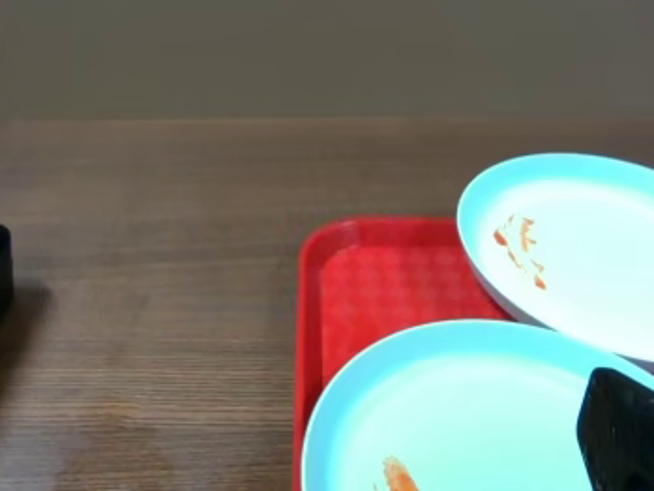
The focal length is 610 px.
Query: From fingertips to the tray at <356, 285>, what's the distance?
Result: 0.291 m
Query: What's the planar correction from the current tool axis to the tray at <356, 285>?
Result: right 0.049 m; down 0.149 m
